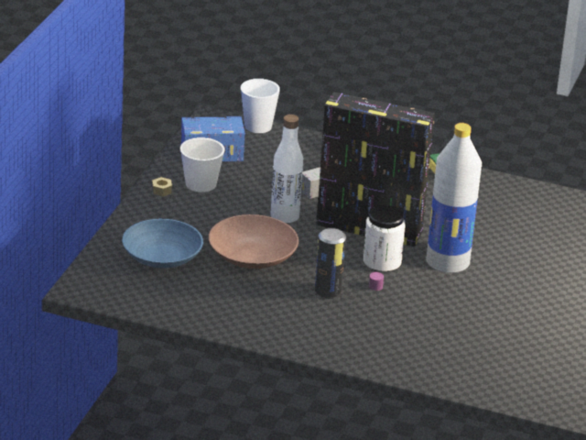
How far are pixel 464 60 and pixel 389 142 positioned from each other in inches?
101.08

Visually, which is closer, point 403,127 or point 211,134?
point 403,127

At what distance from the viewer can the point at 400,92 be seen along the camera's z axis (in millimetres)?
6839

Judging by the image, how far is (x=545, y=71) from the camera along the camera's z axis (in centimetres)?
700.2

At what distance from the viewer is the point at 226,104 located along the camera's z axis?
264.36 inches

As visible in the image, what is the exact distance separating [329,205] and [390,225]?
7.98 inches

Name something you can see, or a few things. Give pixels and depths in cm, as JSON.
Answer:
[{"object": "cup", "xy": [259, 104], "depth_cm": 493.1}, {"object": "box", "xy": [217, 132], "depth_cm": 483.1}]

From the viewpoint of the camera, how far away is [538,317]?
4432 mm

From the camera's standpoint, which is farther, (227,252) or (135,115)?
(135,115)

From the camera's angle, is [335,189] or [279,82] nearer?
[335,189]

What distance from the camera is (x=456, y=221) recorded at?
4.49m

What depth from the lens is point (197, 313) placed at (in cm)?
437.7

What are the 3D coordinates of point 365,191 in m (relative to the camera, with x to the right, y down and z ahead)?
(0.148, -0.058, 4.591)

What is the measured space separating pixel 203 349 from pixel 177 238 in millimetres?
339

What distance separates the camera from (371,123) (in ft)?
14.79

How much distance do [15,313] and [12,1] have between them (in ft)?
8.45

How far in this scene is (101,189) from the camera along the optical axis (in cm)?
514.5

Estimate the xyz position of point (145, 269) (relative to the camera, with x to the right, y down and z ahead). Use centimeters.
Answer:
(-29.4, 9.7, 449.7)
